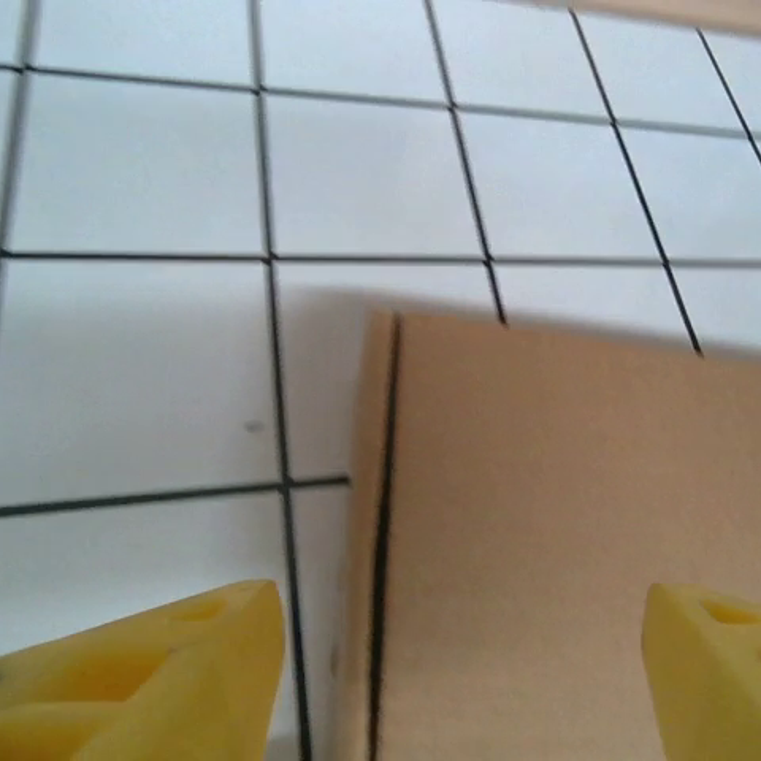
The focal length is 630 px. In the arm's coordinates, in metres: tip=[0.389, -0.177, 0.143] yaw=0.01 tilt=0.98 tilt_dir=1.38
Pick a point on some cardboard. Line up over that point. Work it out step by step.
Cardboard: pixel (546, 474)
Going straight down, the gripper lands at: (349, 669)
Gap right in the image ≈ 0.066 m
Gap up in the image ≈ 0.067 m
Image right, in the arm's axes = (cos(yaw), sin(yaw)) = (cos(0.01), sin(0.01)) = (1.000, 0.010)
Image up, in the arm's axes = (-sin(yaw), cos(yaw)) = (-0.010, 1.000)
Move = gap right × image right + gap up × image up = 0.066 × (1.000, 0.010) + 0.067 × (-0.010, 1.000) = (0.065, 0.068) m
Goal = tip + move = (0.389, -0.177) + (0.065, 0.068) = (0.454, -0.109) m
Distance to move = √(0.065² + 0.068²) = 0.094 m
Lined up to begin with (within 0.02 m)? 0.094 ≥ 0.02, so no
